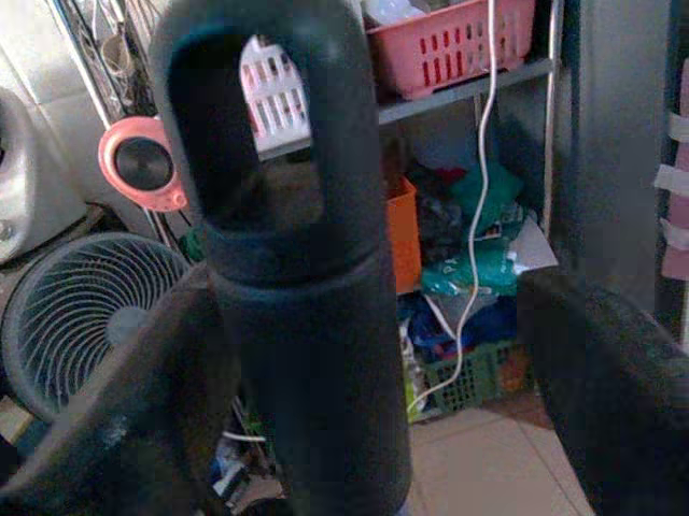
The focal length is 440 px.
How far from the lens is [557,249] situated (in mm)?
1042

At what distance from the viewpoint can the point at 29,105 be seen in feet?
3.329

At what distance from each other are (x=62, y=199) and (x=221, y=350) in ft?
3.411

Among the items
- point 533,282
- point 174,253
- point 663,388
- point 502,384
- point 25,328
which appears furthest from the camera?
point 502,384

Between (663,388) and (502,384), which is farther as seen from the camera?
(502,384)

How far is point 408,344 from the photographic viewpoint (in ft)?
3.232

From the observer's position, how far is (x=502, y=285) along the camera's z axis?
82.5 cm

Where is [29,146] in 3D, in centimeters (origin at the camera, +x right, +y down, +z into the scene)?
(-60.6, -20.3, 83.0)

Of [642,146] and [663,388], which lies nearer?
[663,388]

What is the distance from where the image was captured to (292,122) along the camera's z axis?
0.707m

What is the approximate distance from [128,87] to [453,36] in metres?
0.561

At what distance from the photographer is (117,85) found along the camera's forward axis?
29.20 inches

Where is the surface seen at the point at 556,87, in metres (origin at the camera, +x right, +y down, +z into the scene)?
(0.374, -0.293, 0.769)

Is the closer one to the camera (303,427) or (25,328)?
(303,427)

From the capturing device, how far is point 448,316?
38.02 inches

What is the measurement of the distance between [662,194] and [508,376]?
55.6 cm

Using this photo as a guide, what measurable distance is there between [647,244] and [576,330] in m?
0.820

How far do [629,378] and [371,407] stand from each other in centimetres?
3.9

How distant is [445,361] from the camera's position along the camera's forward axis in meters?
0.990

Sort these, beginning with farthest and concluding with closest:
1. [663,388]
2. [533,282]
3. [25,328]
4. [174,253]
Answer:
[174,253]
[25,328]
[533,282]
[663,388]

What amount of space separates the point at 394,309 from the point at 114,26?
92.6 cm

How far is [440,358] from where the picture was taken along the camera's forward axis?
3.279 feet

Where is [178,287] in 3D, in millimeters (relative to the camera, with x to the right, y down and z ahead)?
(-30, 6, 77)
